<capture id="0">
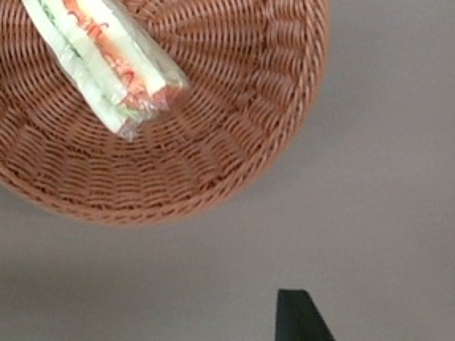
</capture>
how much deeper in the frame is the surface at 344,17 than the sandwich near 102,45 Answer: 4.7 inches
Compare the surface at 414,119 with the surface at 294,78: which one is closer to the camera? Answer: The surface at 294,78
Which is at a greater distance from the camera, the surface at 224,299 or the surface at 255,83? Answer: The surface at 224,299
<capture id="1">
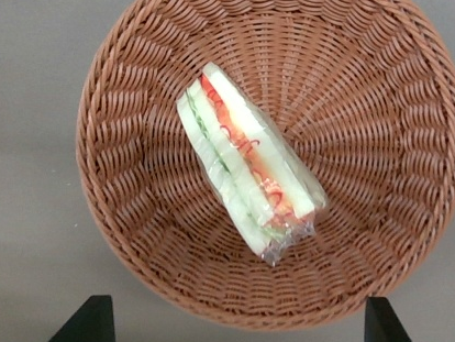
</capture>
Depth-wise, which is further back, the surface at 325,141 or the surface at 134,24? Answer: The surface at 325,141
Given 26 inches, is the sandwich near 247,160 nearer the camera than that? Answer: Yes
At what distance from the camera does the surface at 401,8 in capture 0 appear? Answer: 20.0 inches
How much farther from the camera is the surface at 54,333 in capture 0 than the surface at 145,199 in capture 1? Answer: 8.2 inches
